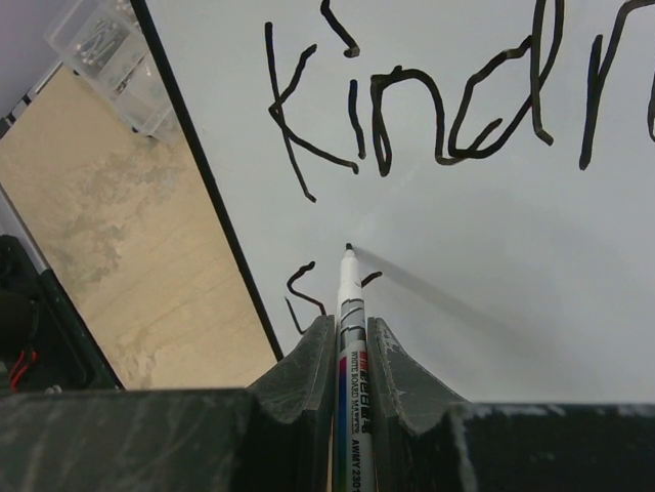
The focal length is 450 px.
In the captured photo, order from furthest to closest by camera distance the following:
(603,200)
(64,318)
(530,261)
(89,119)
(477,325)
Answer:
(89,119) → (64,318) → (477,325) → (530,261) → (603,200)

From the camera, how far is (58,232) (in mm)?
469

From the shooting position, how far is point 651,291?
155 millimetres

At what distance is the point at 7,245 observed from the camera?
18.65 inches

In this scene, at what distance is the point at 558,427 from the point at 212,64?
161mm

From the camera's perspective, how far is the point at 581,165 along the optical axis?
0.456 ft

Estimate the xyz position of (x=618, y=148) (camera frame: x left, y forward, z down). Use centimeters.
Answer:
(-9.1, 13.2, -3.1)

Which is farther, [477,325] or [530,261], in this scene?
[477,325]

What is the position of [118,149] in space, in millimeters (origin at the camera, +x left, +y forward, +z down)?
(210, 463, -97)

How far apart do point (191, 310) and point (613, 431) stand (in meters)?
0.383

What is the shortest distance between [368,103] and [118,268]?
35.4cm

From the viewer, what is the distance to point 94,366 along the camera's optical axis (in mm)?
411

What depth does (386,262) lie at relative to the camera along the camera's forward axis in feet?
0.626

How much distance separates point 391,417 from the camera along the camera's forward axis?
0.216ft

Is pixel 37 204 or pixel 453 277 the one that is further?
pixel 37 204

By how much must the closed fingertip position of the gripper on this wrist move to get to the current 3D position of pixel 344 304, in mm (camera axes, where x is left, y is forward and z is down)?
(3, 2, -8)

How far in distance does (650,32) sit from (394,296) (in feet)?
0.432

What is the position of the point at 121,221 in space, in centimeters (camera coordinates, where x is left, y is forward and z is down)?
(19.7, 44.0, -2.3)

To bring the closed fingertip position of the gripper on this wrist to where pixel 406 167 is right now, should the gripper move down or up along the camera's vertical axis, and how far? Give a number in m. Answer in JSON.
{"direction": "up", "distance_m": 0.057}

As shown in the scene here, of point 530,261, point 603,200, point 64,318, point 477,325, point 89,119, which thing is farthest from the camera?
point 89,119

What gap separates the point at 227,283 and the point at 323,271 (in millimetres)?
192

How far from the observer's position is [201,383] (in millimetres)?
368

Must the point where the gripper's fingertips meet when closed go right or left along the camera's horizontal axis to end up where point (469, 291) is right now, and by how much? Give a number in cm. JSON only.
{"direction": "right", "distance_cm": 5.1}

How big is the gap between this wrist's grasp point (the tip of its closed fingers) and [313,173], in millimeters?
65

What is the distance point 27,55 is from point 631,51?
65.1 centimetres

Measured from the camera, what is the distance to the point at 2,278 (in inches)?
18.35

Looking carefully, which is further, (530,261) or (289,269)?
(289,269)
